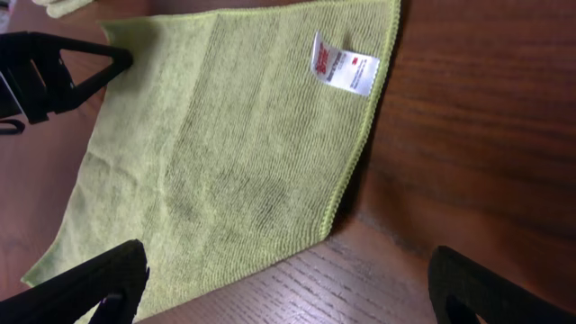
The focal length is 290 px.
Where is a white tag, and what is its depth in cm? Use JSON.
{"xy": [345, 68], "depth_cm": 15.7}
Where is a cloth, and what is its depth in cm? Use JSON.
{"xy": [229, 139], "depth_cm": 20.1}
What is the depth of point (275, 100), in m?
0.18
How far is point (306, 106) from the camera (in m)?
0.17
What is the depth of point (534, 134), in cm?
11.2
